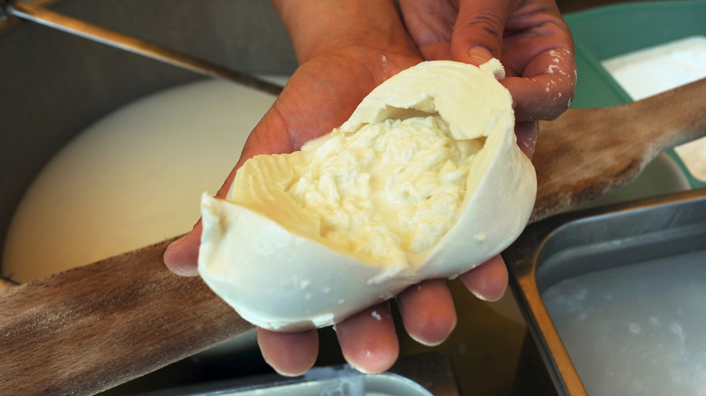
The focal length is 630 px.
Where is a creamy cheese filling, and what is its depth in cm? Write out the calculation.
Location: (386, 186)
Opposite edges: (301, 204), (470, 168)
Size in the image = sqrt((470 - 301)^2 + (204 - 168)^2) = 173 px
Actual size ≈ 6.9 cm
Distance = focal length * actual size / size in the image = 630 * 6.9 / 173 = 25.1 cm
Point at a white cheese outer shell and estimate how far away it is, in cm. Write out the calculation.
Location: (348, 281)
Opposite edges: (220, 295), (524, 156)
Size in the image = sqrt((524 - 220)^2 + (295 - 156)^2) = 334 px
Actual size ≈ 11.8 cm
Distance = focal length * actual size / size in the image = 630 * 11.8 / 334 = 22.3 cm
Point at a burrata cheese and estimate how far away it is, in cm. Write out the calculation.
Location: (372, 201)
Opposite edges: (212, 287), (513, 125)
Size in the image = sqrt((513 - 212)^2 + (287 - 125)^2) = 342 px
Actual size ≈ 13.1 cm
Distance = focal length * actual size / size in the image = 630 * 13.1 / 342 = 24.1 cm
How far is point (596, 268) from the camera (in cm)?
34.7
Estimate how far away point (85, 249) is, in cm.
36.1
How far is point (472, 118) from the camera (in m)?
0.25
